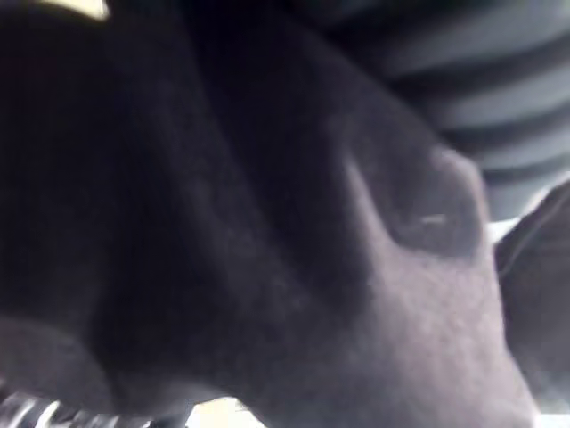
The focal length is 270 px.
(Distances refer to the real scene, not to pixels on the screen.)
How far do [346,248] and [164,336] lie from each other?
4.7cm

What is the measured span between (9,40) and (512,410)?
0.151 meters

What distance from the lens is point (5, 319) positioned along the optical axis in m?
0.075

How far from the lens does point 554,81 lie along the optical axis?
6.4cm

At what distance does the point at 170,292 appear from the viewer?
0.204 ft

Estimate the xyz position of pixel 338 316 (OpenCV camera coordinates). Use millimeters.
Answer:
(10, 20, 58)

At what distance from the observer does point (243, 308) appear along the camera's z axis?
6.1 cm

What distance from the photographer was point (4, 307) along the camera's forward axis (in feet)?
0.238

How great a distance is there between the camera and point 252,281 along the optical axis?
0.215 ft

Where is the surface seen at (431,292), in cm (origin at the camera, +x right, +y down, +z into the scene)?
(3.3, 1.7, 6.5)

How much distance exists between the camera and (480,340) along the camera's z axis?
0.066 meters

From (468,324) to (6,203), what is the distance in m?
0.120

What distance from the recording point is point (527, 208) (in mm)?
87

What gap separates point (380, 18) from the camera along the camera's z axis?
0.187ft

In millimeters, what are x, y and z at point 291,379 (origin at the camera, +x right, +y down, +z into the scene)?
(0, 33, 57)

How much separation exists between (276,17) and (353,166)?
0.035 meters

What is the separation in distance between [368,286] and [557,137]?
0.070 meters

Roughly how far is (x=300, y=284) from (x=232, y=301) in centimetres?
1.6
